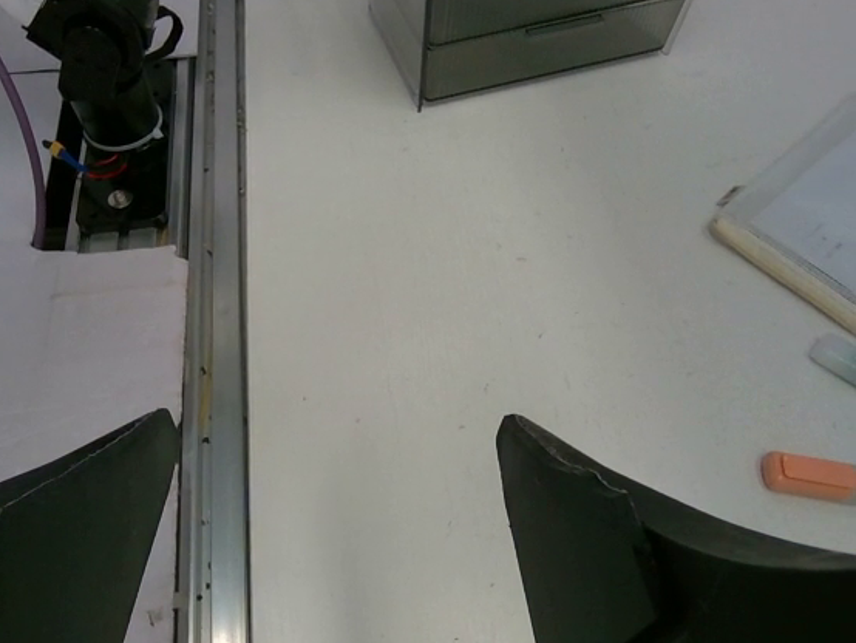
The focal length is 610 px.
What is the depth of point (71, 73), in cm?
41.9
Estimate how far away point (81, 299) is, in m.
0.44
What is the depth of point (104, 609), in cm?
10.9
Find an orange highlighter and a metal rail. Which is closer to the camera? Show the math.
Orange highlighter: at (807, 475), depth ≈ 34.8 cm
Metal rail: at (215, 365), depth ≈ 41.6 cm
Comparison: 34.8 < 41.6
Answer: orange highlighter
